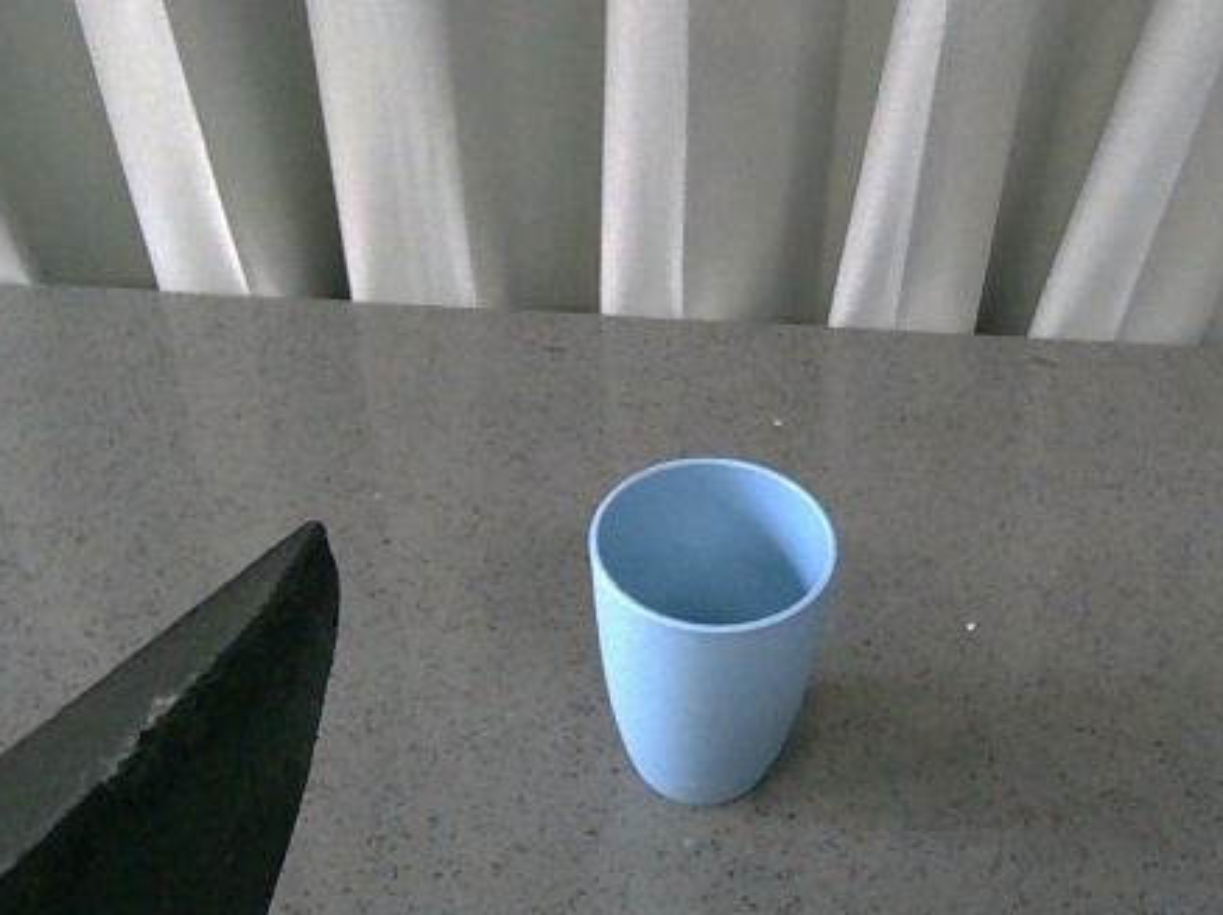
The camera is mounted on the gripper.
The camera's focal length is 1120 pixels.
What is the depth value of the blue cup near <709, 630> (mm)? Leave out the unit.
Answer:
323
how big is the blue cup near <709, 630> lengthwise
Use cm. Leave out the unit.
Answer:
12.0
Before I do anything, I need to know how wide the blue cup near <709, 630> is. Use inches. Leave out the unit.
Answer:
2.8
